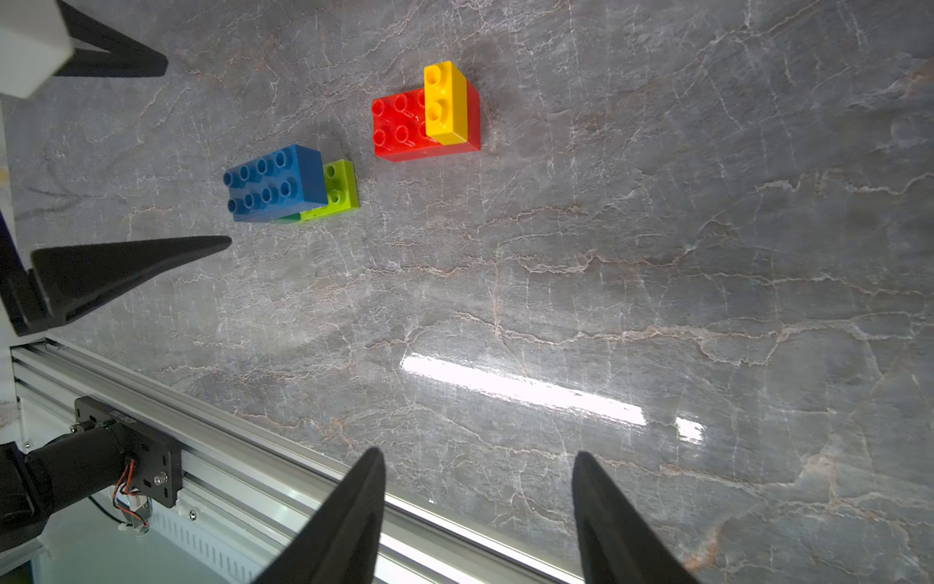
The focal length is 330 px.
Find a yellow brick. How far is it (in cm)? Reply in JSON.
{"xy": [445, 83], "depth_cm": 16.3}
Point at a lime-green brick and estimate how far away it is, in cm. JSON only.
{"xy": [338, 171], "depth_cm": 22.5}
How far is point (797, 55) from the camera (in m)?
0.143
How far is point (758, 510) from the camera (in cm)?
16.3
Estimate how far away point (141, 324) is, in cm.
35.9
